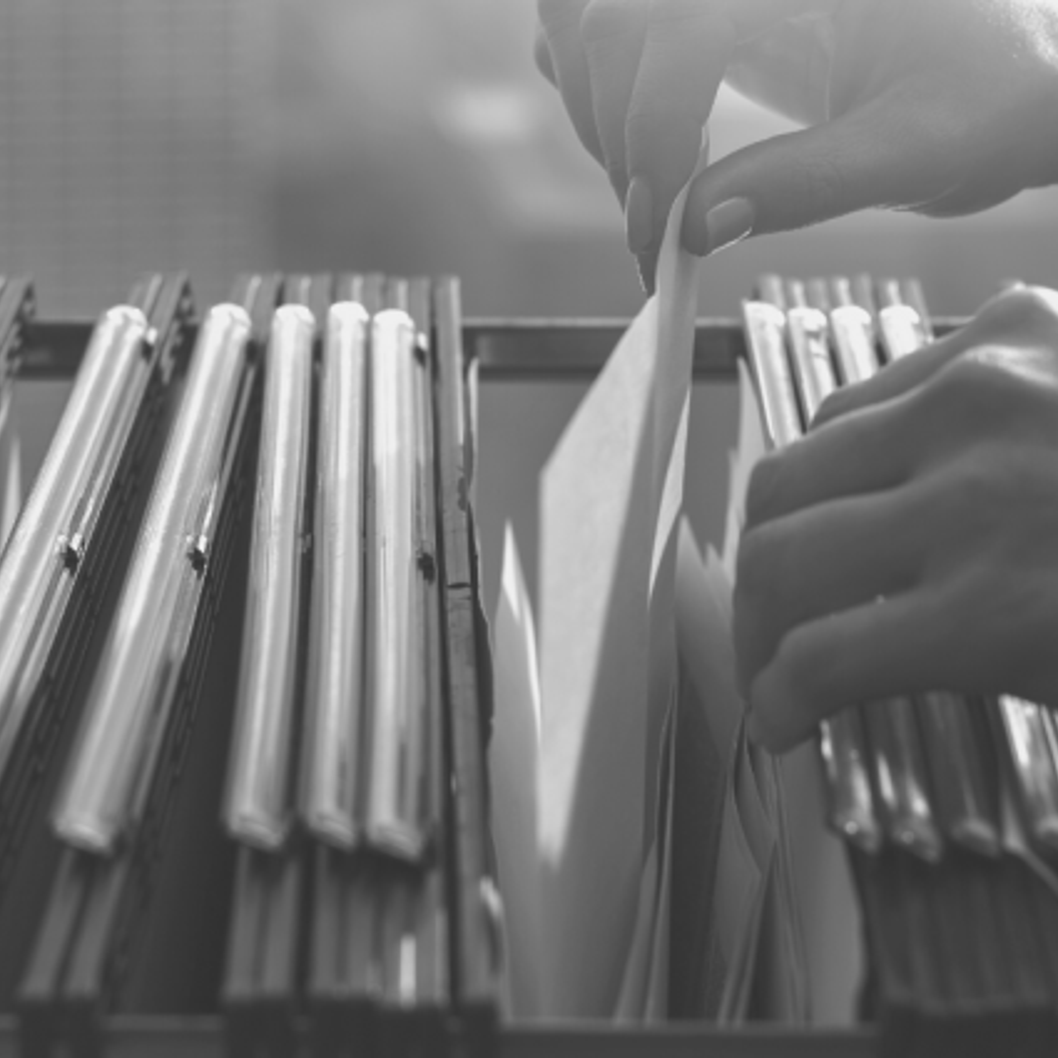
(1) Is the paper document at <608, 648> less than 50 cm from the camera? True or false?
Solution: false
(2) Distance from pixel <944, 812> to the paper document at <608, 648>? No need to be exact.
Solution: roughly 10 cm
(3) Estimate depth: pixel <944, 812>. No need to be exact.
Solution: roughly 88 cm
(4) How far away from the viewer does pixel <349, 802> sit? No need to be exact.
Solution: roughly 86 cm
(5) I want to know how far pixel <860, 633> is from pixel <349, 802>. No need to be exact.
Solution: roughly 15 cm
(6) Quick one: depth of pixel <860, 633>? No need to be exact.
Solution: roughly 91 cm
(7) What is the distance between the camera and pixel <999, 598>? No need to be exact.
Solution: roughly 91 cm
